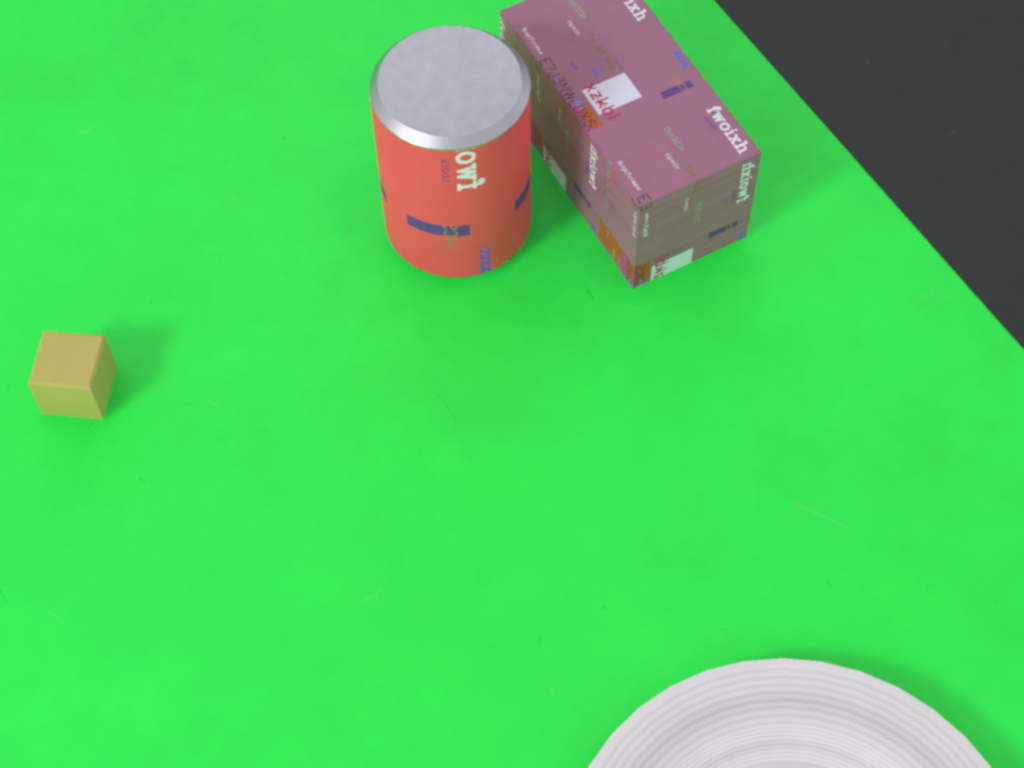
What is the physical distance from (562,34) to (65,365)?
0.289m

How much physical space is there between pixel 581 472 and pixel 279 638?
0.159 metres

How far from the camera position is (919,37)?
2061 mm

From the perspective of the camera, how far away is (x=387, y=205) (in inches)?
33.71

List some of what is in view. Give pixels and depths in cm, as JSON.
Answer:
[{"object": "can", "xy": [453, 149], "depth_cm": 78.8}, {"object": "box", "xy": [633, 132], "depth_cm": 83.8}]

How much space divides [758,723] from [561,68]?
328mm

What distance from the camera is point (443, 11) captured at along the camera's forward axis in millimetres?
971

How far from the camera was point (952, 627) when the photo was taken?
0.781 m

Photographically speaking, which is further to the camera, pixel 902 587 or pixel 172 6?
pixel 172 6

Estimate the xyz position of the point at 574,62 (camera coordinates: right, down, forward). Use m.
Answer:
(0.031, -0.157, 0.860)

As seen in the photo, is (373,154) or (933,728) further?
(373,154)

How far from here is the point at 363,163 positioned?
918 mm

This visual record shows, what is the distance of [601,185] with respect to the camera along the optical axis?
85.2 cm

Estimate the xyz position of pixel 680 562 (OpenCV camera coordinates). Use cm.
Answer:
(7.6, 8.1, 79.9)

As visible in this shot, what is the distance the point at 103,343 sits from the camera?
2.718 feet

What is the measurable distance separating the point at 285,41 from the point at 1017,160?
4.004ft

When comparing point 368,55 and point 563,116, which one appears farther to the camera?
point 368,55

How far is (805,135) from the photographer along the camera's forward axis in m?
0.924
